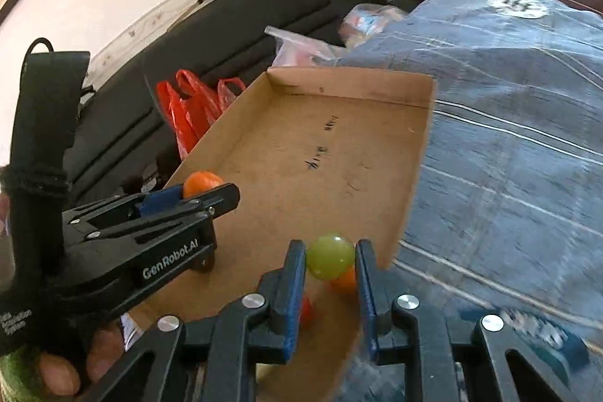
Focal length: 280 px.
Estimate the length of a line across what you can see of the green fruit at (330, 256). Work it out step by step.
Actual size ≈ 2.0 cm
Edge pixels: (330, 234), (330, 279)
Apparent size = 279 − 234 = 45 px
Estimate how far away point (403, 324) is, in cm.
6.9
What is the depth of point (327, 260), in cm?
11.3
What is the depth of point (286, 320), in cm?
7.0
